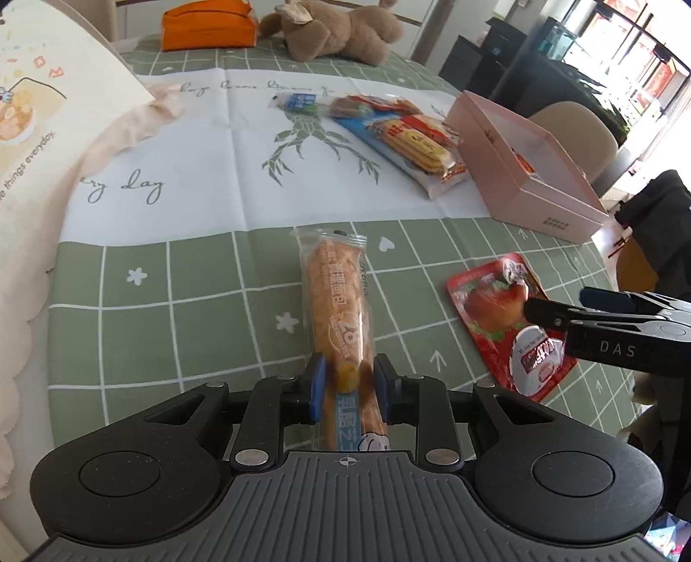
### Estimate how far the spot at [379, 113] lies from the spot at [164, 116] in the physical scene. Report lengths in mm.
roughly 241 mm

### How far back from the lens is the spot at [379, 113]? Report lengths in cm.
roughly 34.4 cm

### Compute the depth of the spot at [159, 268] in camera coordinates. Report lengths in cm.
roughly 18.7 cm

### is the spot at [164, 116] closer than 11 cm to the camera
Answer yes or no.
no

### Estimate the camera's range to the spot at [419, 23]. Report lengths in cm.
roughly 106.8 cm

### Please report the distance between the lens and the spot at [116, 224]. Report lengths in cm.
roughly 18.8 cm

